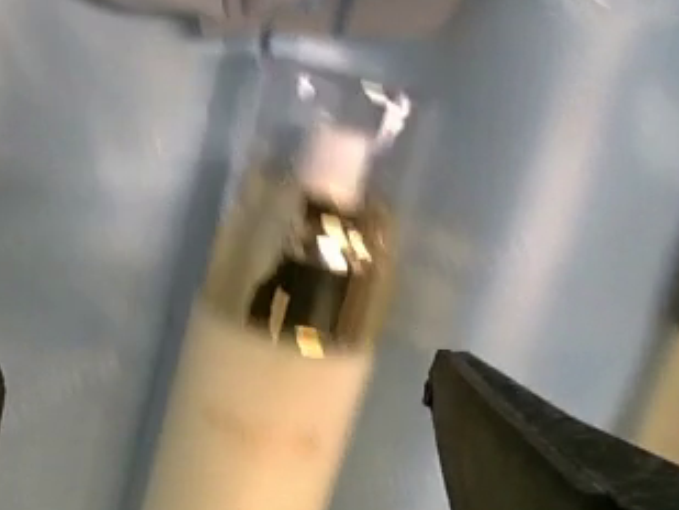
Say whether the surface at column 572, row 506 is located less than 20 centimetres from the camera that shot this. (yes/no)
yes
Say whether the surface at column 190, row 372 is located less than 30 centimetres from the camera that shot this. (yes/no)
yes
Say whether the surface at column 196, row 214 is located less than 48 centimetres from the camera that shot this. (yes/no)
yes
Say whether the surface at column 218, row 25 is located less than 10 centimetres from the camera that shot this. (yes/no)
no
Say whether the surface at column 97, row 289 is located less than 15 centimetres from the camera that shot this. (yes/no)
no
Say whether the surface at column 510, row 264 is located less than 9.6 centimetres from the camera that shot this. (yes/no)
no
